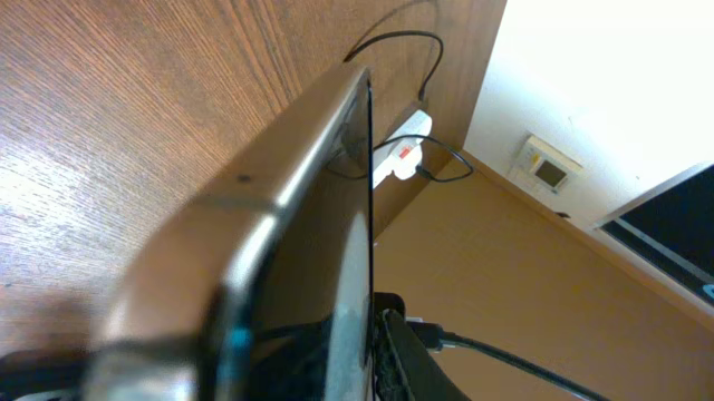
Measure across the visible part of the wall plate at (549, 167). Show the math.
True size ~ 12.4 cm
Opposite edges: (521, 149), (569, 182)
Apparent size = sqrt((569 - 521)**2 + (182 - 149)**2) = 58 px
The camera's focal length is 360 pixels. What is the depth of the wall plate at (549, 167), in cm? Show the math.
Depth = focal length * true size / apparent size = 360 * 12.4 / 58 = 77.0 cm
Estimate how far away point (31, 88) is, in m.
0.188
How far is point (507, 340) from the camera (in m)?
0.813
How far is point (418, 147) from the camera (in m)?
0.555
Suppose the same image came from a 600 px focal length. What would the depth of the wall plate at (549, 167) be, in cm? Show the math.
Depth = focal length * true size / apparent size = 600 * 12.4 / 58 = 128.3 cm
